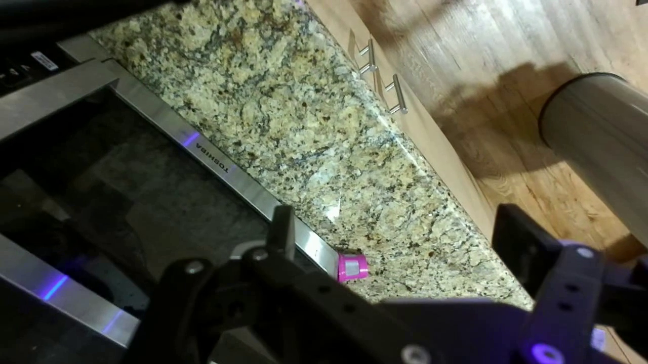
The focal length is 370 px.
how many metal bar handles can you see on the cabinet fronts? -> There are two metal bar handles.
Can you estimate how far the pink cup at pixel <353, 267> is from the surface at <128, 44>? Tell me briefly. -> ~42.7 cm
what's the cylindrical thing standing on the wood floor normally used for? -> Holding trash
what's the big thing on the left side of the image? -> It's a Toshiba microwave with a silver and black front.
